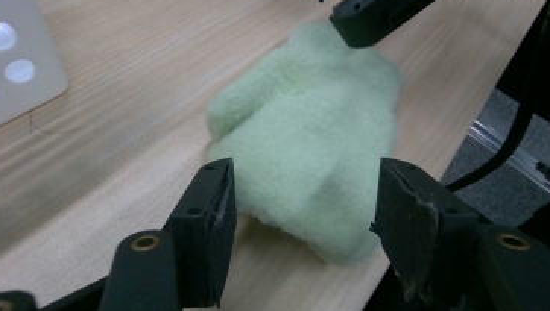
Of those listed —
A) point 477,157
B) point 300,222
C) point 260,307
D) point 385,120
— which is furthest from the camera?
point 477,157

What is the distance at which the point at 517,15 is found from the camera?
25.3cm

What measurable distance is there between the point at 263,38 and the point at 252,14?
0.79 inches

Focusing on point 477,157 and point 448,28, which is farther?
point 477,157

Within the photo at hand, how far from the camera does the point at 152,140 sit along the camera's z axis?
0.14 meters

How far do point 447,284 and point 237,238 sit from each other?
74mm

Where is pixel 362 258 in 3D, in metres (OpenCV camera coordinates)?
(0.026, 0.031, 0.098)

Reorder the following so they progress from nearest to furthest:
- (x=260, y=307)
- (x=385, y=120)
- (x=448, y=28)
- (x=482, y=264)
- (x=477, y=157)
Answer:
(x=482, y=264) → (x=260, y=307) → (x=385, y=120) → (x=448, y=28) → (x=477, y=157)

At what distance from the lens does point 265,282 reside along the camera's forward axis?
0.12 metres

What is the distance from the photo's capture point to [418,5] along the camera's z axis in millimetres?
128

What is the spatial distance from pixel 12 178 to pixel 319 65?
0.12m

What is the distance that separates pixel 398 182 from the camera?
8.2 centimetres

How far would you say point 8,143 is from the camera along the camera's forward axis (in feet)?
0.40

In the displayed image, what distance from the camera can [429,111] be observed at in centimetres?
17.9

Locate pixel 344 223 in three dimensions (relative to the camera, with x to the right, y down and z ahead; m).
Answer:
(0.020, 0.020, 0.095)

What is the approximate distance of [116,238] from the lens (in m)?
0.11

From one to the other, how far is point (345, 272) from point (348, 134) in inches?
2.07

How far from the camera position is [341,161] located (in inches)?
4.13

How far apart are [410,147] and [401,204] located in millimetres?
93

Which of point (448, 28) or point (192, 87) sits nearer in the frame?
point (192, 87)

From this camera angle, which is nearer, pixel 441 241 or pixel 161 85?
pixel 441 241

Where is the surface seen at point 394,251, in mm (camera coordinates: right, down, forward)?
(30, 24, 82)
